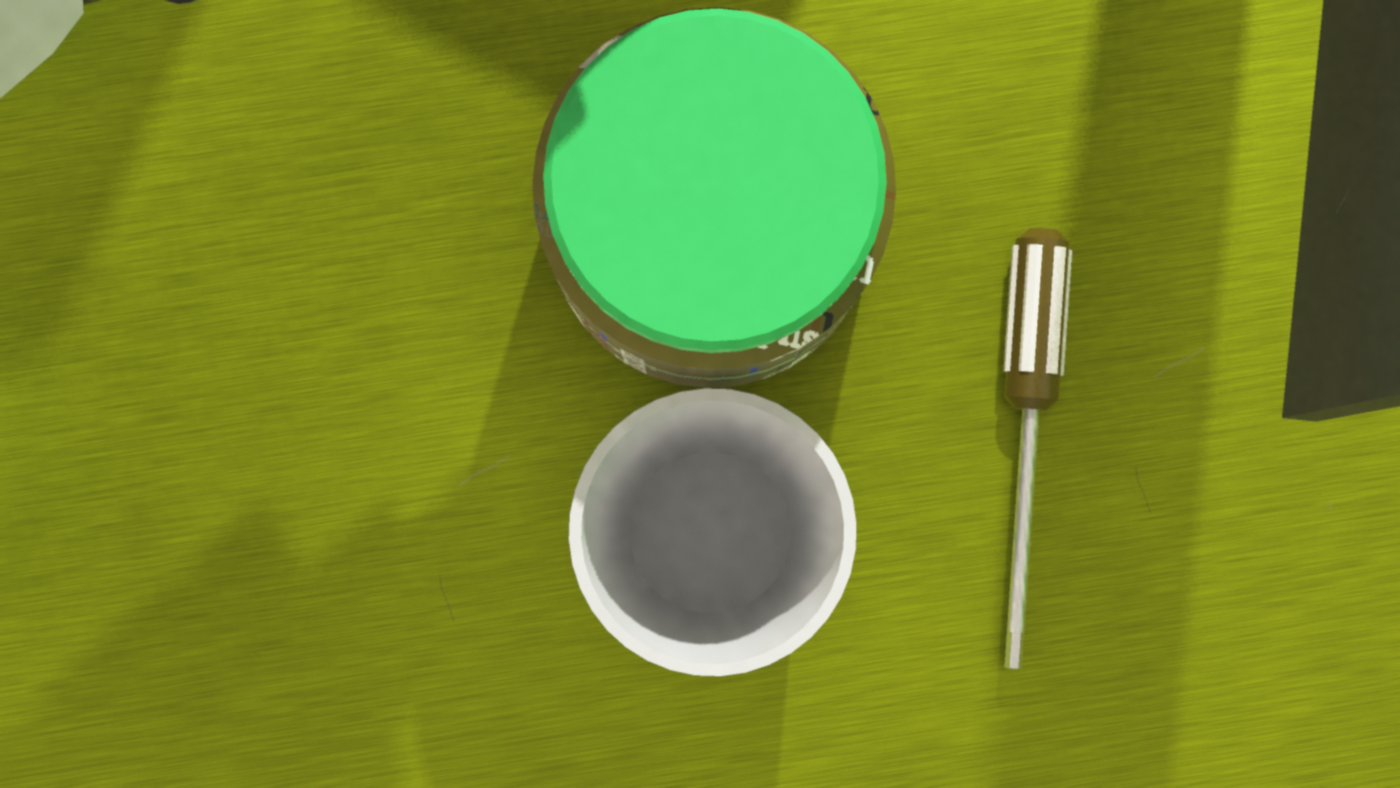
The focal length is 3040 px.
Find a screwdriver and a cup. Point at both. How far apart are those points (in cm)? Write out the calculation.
Screwdriver: at (1032, 385), depth ≈ 82.8 cm
Cup: at (712, 532), depth ≈ 83.8 cm
Difference across the image ≈ 9.6 cm
Depth difference = 83.8 - 82.8 = 1.0 cm
Straight-line distance = √(difference across the image² + depth difference²) = √(9.6² + 1.0²) = 9.7 cm
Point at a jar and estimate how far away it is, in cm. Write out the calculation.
Position in the image: (713, 195)
Edge pixels: (601, 343), (820, 42)
Apparent size = √((820 - 601)² + (343 - 42)²) = 372 px
Physical size ≈ 9.5 cm
Distance from the camera = focal length · physical size / apparent size = 3040 · 9.5 / 372 = 77.6 cm
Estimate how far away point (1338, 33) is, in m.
0.686
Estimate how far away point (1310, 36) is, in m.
0.849
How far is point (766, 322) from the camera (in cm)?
72.6
